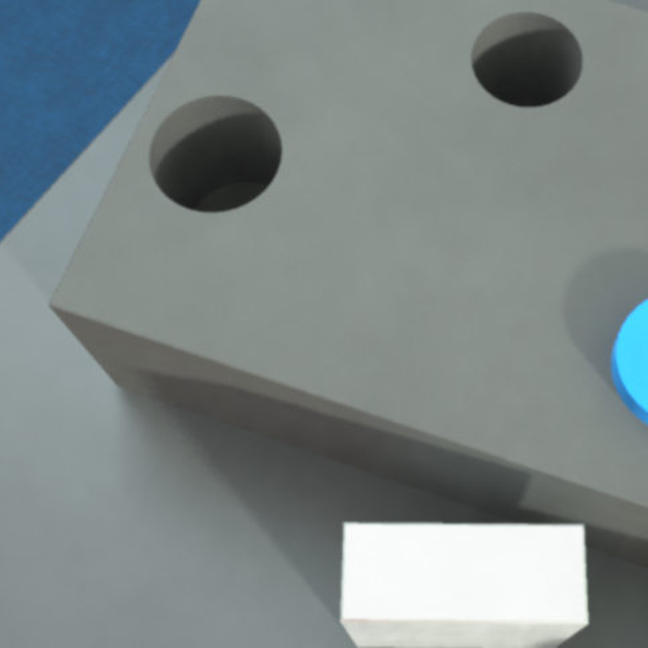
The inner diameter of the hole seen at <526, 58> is 0.034 metres.
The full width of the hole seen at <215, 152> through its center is 0.039 metres.
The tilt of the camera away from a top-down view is 21 degrees.
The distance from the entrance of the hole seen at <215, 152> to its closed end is 0.056 metres.
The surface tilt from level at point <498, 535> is 0 degrees.
